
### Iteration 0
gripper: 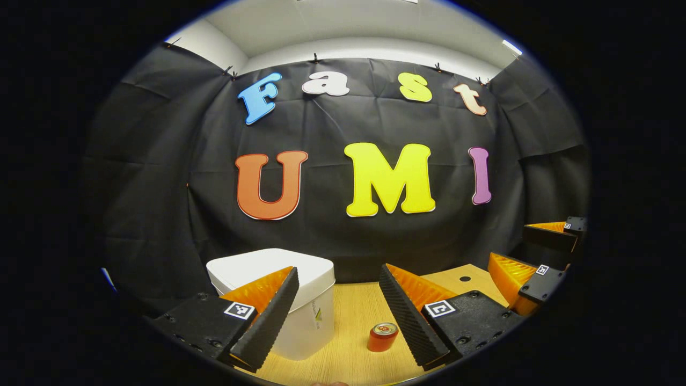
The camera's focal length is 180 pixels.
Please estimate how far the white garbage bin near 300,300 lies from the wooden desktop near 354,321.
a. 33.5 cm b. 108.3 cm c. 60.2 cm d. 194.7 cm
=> a
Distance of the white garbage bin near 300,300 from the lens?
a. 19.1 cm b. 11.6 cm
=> a
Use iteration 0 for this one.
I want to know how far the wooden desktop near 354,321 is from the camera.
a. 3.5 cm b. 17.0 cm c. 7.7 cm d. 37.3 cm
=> d

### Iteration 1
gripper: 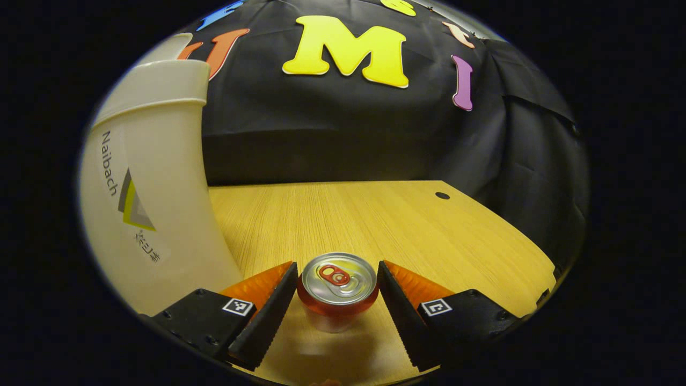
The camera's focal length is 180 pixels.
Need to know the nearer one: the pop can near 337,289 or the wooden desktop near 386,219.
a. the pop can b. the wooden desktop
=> a
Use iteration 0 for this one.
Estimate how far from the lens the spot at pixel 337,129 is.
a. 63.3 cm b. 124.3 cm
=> a
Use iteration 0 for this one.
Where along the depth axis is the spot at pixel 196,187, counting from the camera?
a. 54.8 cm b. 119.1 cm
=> a

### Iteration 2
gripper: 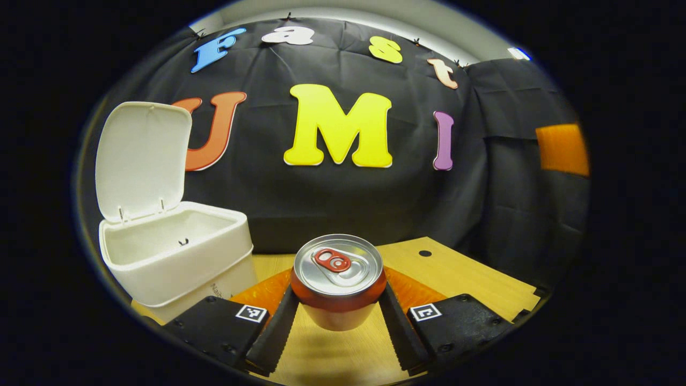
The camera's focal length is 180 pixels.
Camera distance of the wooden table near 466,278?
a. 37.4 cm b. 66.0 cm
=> a
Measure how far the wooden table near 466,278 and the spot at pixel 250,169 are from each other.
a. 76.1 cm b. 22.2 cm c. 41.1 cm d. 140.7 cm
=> a
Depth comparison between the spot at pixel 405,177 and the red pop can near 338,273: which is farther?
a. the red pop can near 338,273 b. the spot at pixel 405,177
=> b

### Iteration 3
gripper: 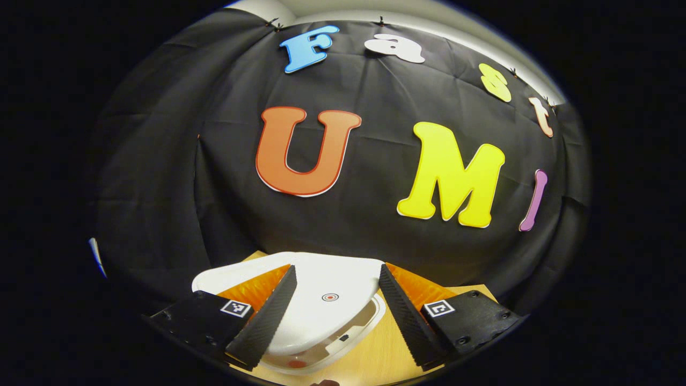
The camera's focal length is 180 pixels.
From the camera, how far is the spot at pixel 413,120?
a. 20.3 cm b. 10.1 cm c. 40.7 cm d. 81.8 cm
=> c
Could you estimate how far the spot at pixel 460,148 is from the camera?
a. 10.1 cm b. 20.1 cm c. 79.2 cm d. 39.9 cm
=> d
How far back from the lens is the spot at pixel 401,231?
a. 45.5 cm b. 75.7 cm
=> a
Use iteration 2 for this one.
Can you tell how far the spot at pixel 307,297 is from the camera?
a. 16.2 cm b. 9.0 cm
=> b
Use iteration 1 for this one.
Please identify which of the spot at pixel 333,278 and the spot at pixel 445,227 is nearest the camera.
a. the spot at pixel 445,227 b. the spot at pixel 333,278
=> b
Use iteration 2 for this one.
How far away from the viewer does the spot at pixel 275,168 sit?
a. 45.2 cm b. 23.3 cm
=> a
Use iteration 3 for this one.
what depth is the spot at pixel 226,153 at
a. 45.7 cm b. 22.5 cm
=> a
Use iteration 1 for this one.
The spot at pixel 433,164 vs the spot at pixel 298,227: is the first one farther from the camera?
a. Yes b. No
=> a
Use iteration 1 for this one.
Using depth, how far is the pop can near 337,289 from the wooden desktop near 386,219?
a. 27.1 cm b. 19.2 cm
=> a
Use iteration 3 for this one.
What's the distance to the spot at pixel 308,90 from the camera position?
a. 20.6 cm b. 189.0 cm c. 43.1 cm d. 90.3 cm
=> c
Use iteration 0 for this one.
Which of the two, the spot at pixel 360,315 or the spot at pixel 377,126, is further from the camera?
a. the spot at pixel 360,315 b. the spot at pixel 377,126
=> b
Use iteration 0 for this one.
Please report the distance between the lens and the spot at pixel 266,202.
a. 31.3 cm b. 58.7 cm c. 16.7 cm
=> b
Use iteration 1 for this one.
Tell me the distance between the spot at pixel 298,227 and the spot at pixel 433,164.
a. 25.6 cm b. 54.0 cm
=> b
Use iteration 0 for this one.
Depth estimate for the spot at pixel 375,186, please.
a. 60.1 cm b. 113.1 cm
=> a
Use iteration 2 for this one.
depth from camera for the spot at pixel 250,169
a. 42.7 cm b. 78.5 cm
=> a
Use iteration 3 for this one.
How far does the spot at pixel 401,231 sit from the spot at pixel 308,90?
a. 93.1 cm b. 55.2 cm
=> b
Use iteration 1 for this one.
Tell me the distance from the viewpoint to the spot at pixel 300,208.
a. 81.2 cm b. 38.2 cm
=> b
